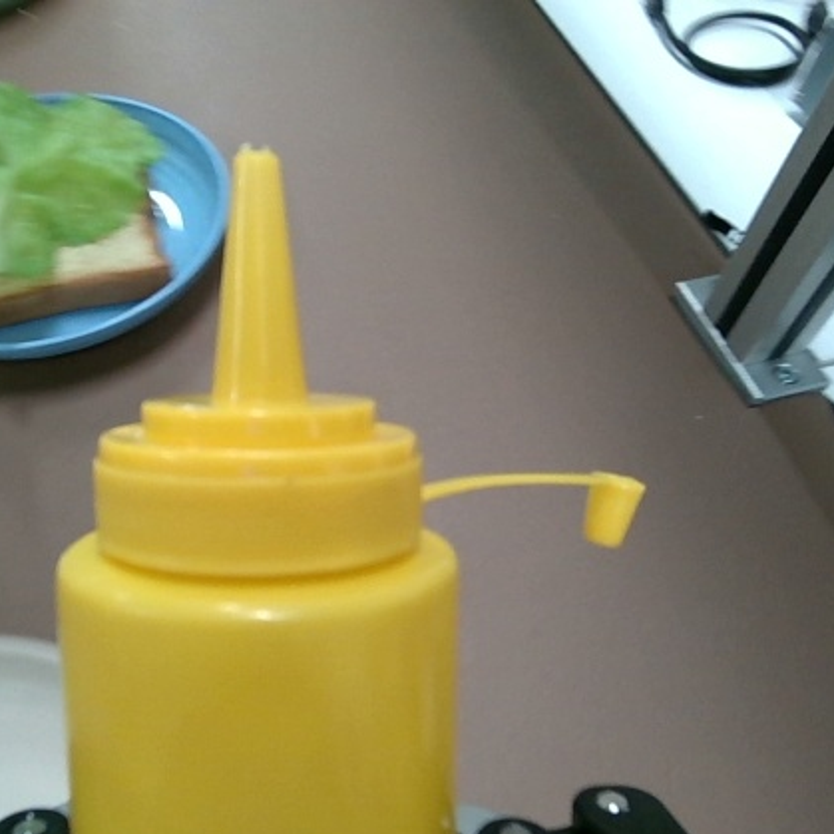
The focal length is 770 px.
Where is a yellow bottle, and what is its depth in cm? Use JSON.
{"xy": [259, 592], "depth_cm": 8.3}
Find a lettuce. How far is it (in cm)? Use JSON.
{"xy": [60, 178], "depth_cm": 40.0}
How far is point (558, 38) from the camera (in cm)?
54.7
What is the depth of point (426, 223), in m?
0.442
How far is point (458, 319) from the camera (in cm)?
40.2
